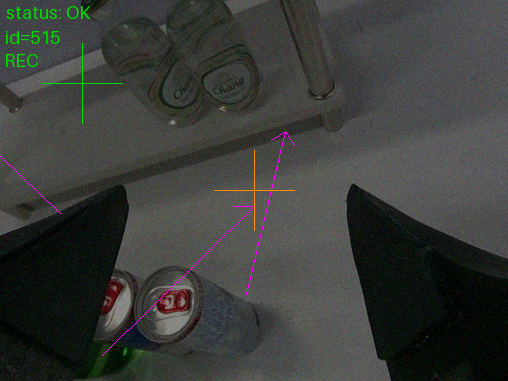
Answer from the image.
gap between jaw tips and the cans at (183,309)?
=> 14.8 cm
